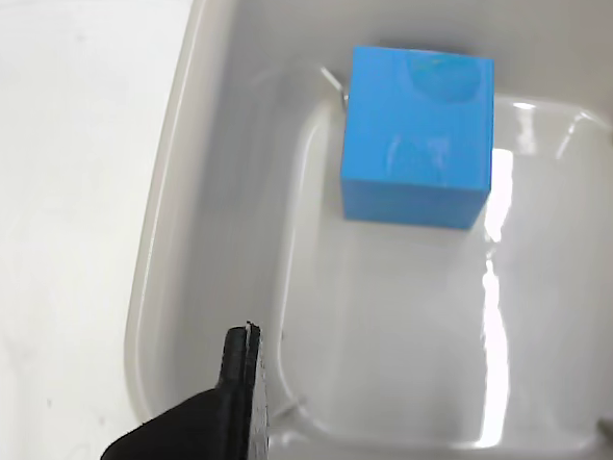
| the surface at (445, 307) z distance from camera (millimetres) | 266 |
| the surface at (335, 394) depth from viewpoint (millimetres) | 261 |
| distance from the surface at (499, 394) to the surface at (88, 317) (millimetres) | 164 |
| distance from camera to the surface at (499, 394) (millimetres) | 256 |
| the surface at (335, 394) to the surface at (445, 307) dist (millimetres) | 53 |
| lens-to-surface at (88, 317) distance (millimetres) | 277 |
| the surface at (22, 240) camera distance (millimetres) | 287 |
